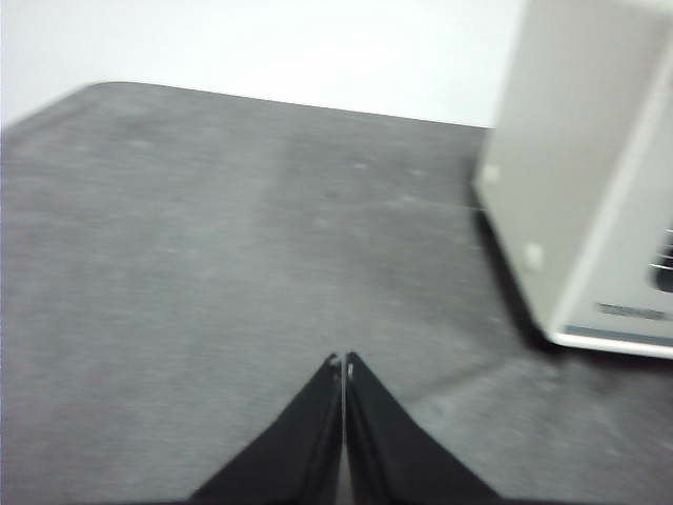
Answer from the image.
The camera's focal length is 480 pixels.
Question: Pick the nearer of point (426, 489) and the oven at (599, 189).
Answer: Point (426, 489)

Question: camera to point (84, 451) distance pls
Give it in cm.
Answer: 22.0 centimetres

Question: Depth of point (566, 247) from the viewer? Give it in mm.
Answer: 260 millimetres

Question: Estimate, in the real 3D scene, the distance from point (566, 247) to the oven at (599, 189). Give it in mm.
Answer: 39 millimetres

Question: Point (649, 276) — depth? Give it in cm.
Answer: 25.2 centimetres

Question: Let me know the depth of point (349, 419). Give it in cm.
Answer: 9.8 centimetres

